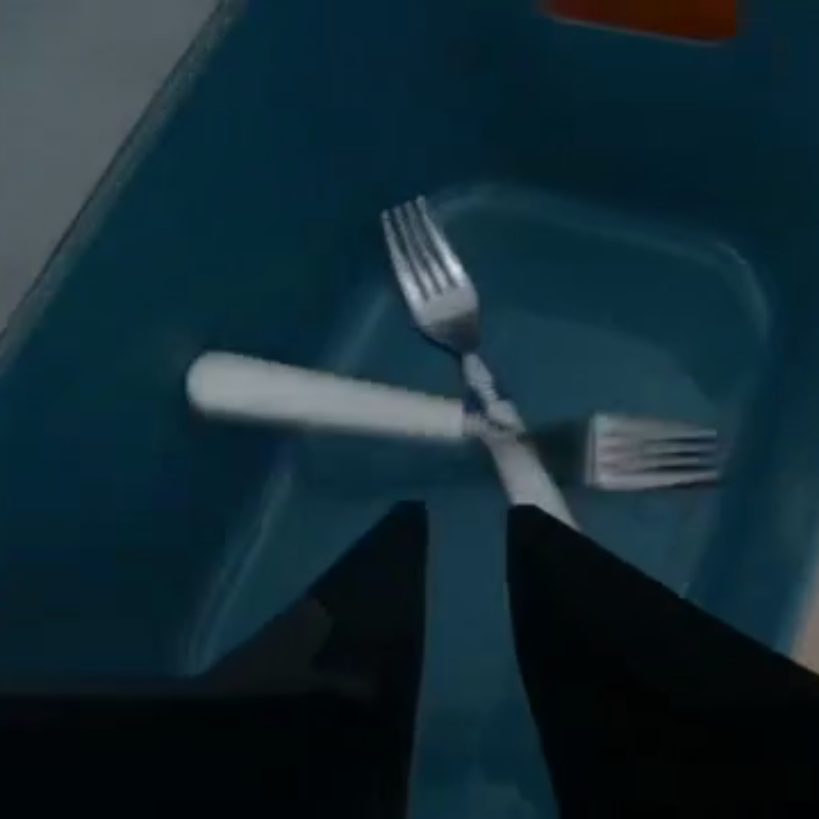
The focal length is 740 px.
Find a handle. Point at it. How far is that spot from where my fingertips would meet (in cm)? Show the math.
Where the fingertips would meet: pixel (480, 545), depth: about 11.0 cm
Handle: pixel (242, 387), depth: about 22.9 cm
Forward = object depth - fingertip depth = 22.9 - 11.0 = 11.9 cm
Right of the fingertips: about -6.3 cm
Down from the fingertips: about -2.8 cm
Straight-line distance = sqrt(forward^2 + right^2 + down^2) = sqrt(11.9^2 + (-6.3)^2 + (-2.8)^2) = 13.8 cm
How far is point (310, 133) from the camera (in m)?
0.238
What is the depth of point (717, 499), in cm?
23.8
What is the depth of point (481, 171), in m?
0.290
